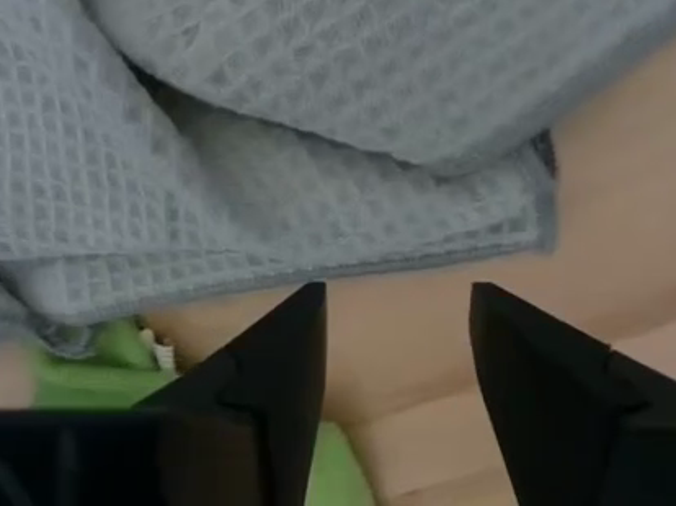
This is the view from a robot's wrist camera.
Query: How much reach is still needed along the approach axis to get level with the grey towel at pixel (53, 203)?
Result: 6cm
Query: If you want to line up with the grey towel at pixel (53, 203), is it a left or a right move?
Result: Left
